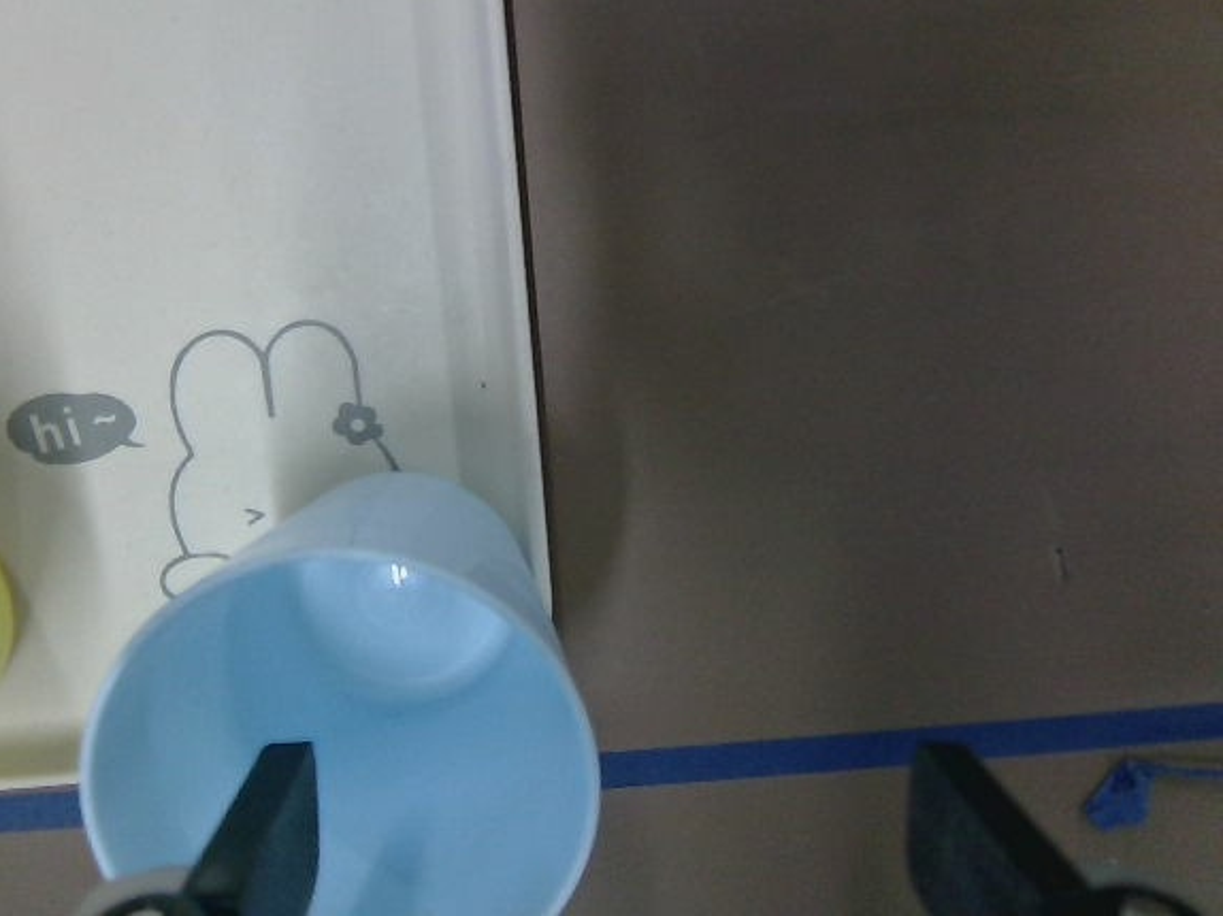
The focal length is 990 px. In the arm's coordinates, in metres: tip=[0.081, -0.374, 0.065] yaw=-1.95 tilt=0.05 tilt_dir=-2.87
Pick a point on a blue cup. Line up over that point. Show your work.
Blue cup: pixel (382, 633)
Where the gripper would land: (590, 602)
Gap right in the image ≈ -0.050 m
Gap up in the image ≈ -0.005 m
Image right, in the arm's axes = (cos(yaw), sin(yaw)) = (cos(-1.95), sin(-1.95)) = (-0.370, -0.929)
Image up, in the arm's axes = (-sin(yaw), cos(yaw)) = (0.929, -0.370)
Move = gap right × image right + gap up × image up = -0.050 × (-0.370, -0.929) + (-0.005) × (0.929, -0.370) = (0.014, 0.048) m
Goal = tip + move = (0.081, -0.374) + (0.014, 0.048) = (0.095, -0.326) m
Distance to move = √(0.014² + 0.048²) = 0.050 m
Already lined up (within 0.02 m)? 0.050 ≥ 0.02, so no
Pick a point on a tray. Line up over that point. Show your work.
Tray: pixel (192, 275)
Where the gripper would land: (590, 602)
Gap right in the image ≈ -0.085 m
Gap up in the image ≈ 0.079 m
Image right, in the arm's axes = (cos(yaw), sin(yaw)) = (cos(-1.95), sin(-1.95)) = (-0.370, -0.929)
Image up, in the arm's axes = (-sin(yaw), cos(yaw)) = (0.929, -0.370)
Move = gap right × image right + gap up × image up = -0.085 × (-0.370, -0.929) + 0.079 × (0.929, -0.370) = (0.105, 0.050) m
Goal = tip + move = (0.081, -0.374) + (0.105, 0.050) = (0.186, -0.324) m
Distance to move = √(0.105² + 0.050²) = 0.116 m
Already lined up (within 0.02 m)? 0.116 ≥ 0.02, so no
